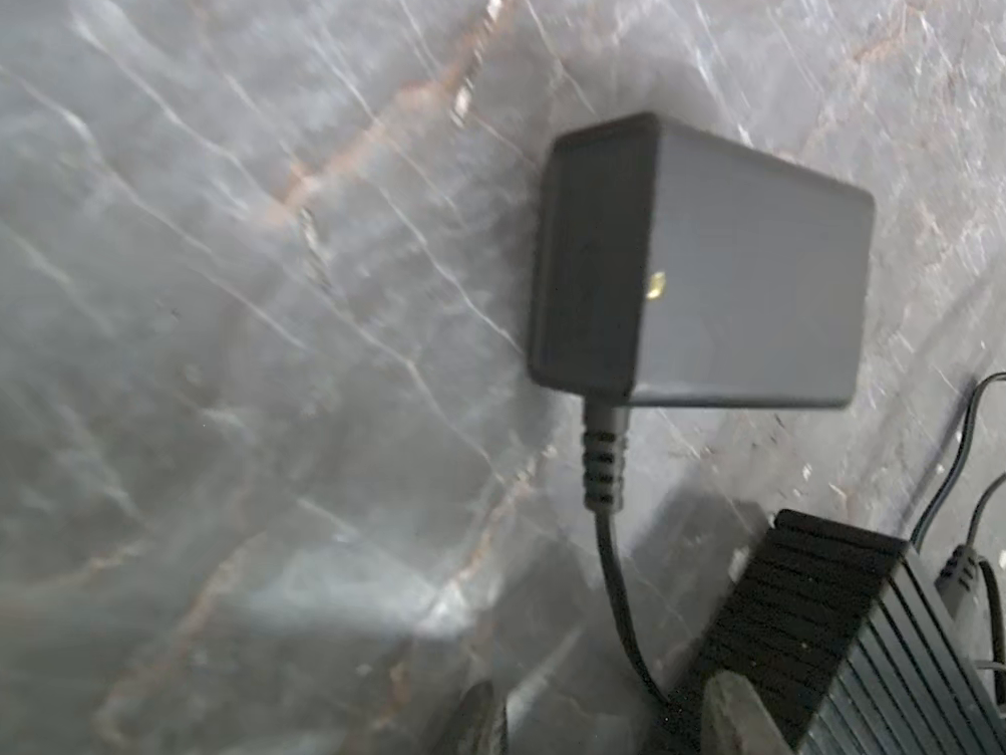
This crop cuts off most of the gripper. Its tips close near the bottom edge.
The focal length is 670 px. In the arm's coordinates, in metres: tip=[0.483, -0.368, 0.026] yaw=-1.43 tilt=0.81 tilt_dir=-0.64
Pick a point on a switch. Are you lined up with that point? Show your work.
Switch: pixel (891, 687)
Spot straight below the gripper: (549, 700)
Offset right in the picture ≈ 0.047 m
Offset up in the picture ≈ -0.001 m
Picture right, in the arm's axes = (cos(yaw), sin(yaw)) = (cos(-1.43), sin(-1.43)) = (0.140, -0.990)
Picture up, in the arm's axes = (-sin(yaw), cos(yaw)) = (0.990, 0.140)
Move = offset right * picture right + offset up * picture up = 0.047 * (0.140, -0.990) + (-0.001) * (0.990, 0.140) = (0.006, -0.047) m
Goal = tip + move = (0.483, -0.368) + (0.006, -0.047) = (0.489, -0.415) m
Distance to move = sqrt(0.006^2 + (-0.047)^2) = 0.047 m
Lined up (within 0.02 m)? 0.047 >= 0.02, so no
